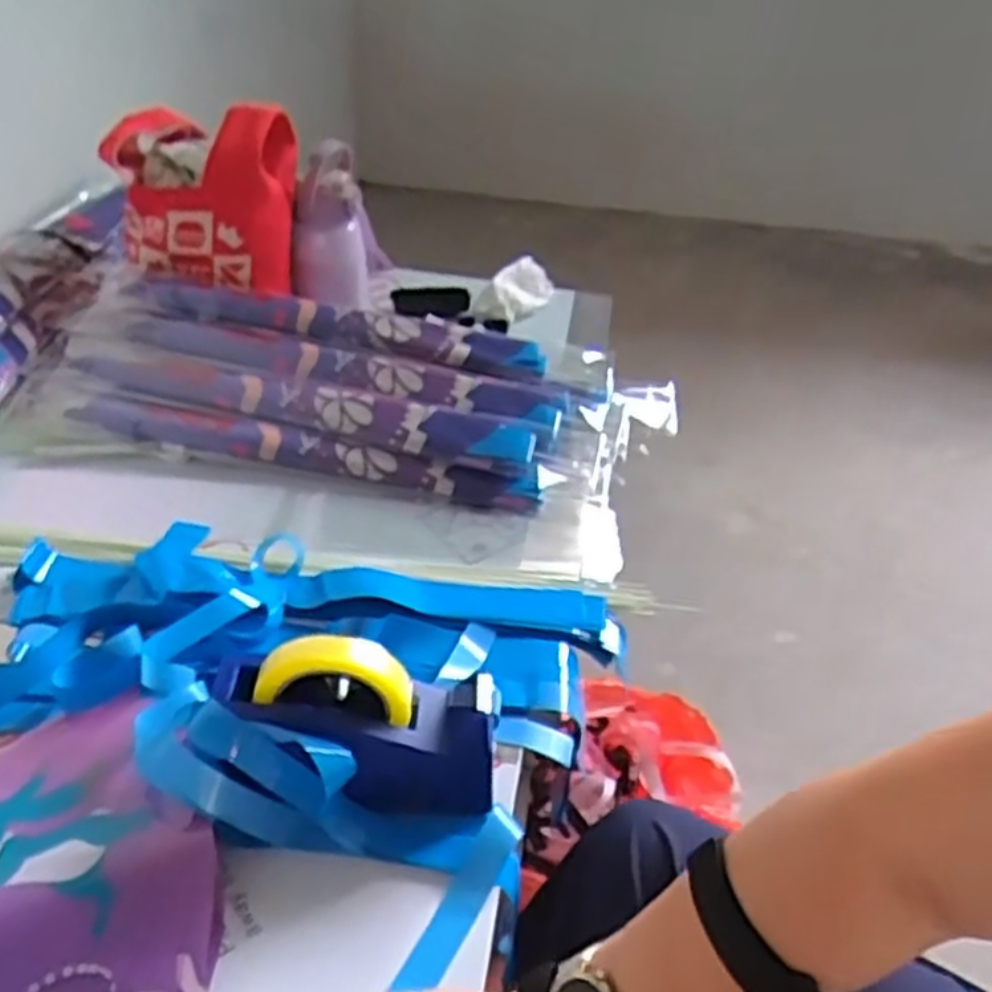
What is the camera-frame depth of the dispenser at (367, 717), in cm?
66.3
